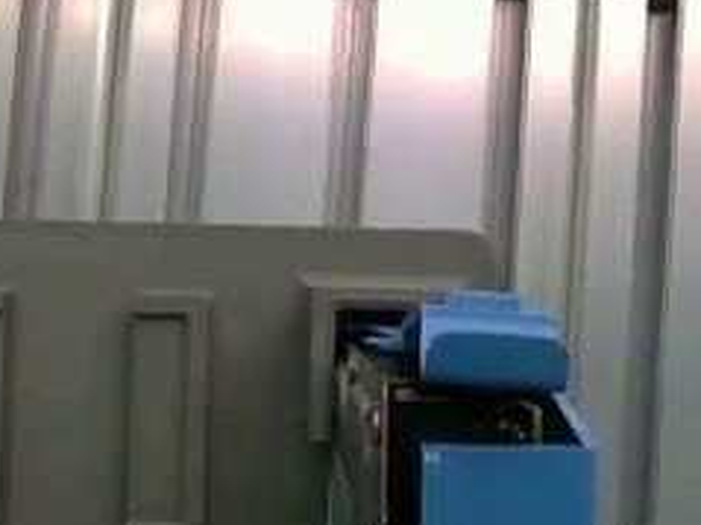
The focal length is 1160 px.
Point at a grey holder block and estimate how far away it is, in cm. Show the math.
Location: (165, 371)
Opposite edges: (128, 417), (207, 420)
Size in the image = √((207 − 128)² + (420 − 417)²) = 79 px
Physical size ≈ 1.8 cm
Depth = focal length × physical size / size in the image = 1160 × 1.8 / 79 = 26.4 cm
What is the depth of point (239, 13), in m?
0.29
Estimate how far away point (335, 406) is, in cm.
26.8
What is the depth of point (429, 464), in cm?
12.3
